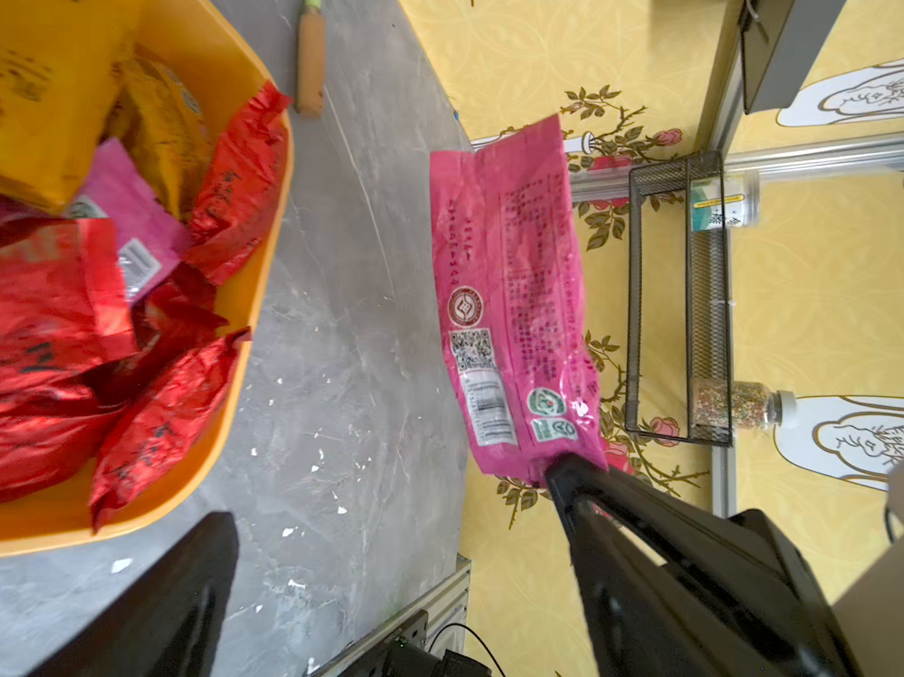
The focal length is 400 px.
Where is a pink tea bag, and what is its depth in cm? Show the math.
Position in the image: (504, 236)
Endpoints: (489, 146), (537, 483)
Size in the image = √((537 - 489)² + (483 - 146)²) = 340 px
Real size ≈ 13.2 cm
Depth = focal length · real size / size in the image = 400 · 13.2 / 340 = 15.5 cm
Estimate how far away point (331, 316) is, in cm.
40.0
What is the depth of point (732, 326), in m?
0.64
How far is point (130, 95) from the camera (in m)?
0.19
